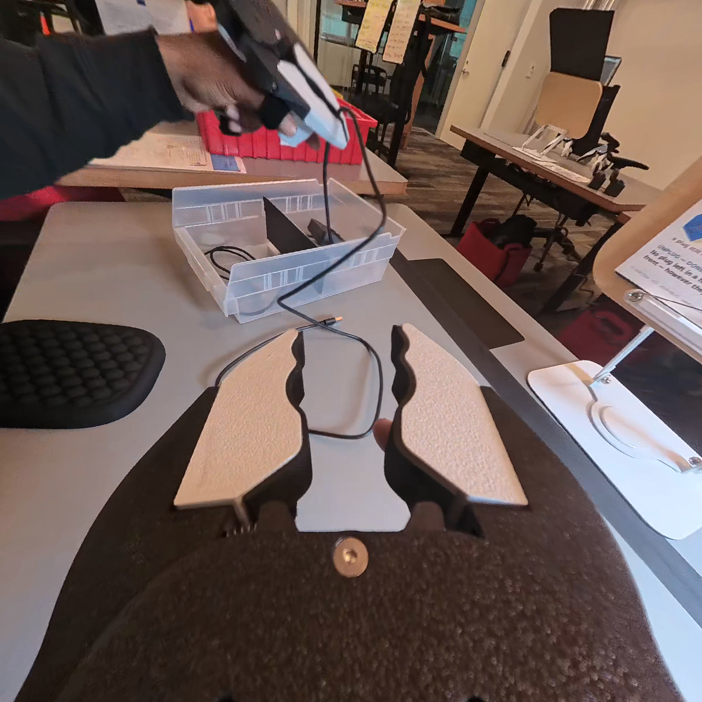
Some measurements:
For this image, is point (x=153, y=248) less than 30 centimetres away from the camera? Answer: no
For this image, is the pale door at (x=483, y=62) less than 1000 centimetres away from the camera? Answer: yes
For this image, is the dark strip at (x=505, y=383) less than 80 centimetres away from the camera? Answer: yes
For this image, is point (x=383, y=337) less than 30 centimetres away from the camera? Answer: no
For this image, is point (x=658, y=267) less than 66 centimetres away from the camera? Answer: yes
